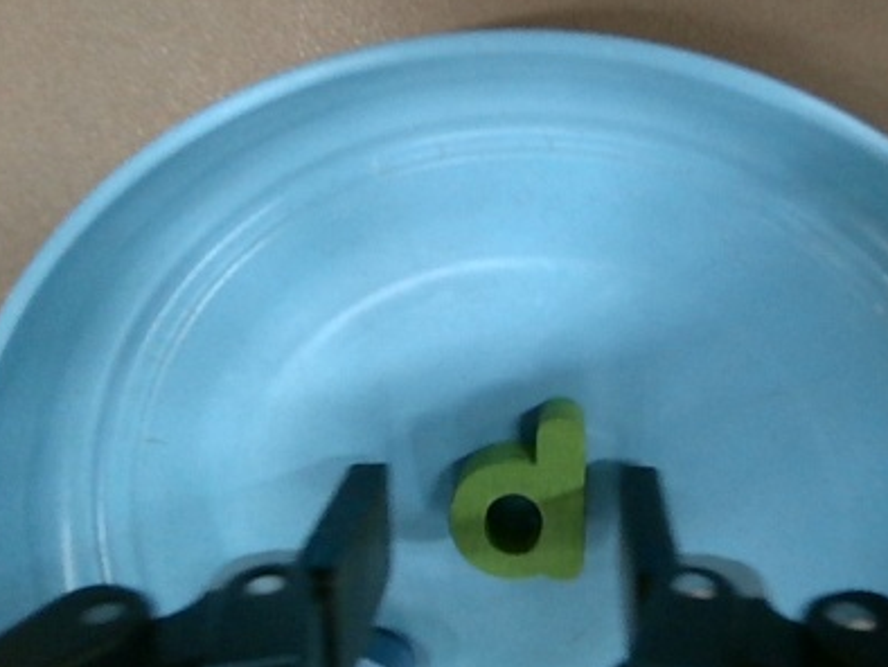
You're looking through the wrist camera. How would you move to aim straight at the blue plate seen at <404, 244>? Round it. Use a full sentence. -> The planar move that aligns the end effector with the blue plate is 2 centimetres left and 6 centimetres up.
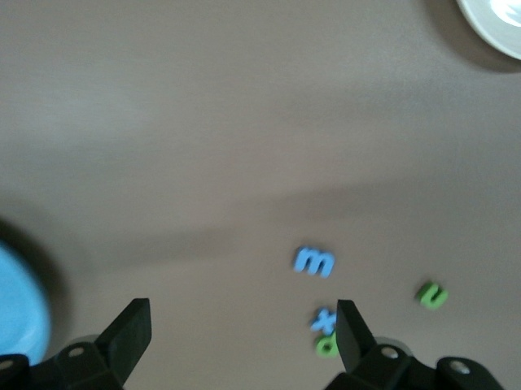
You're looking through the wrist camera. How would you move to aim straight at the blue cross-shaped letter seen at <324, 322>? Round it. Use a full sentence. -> The planar move that aligns the end effector with the blue cross-shaped letter seen at <324, 322> is 7 centimetres right and 8 centimetres down.
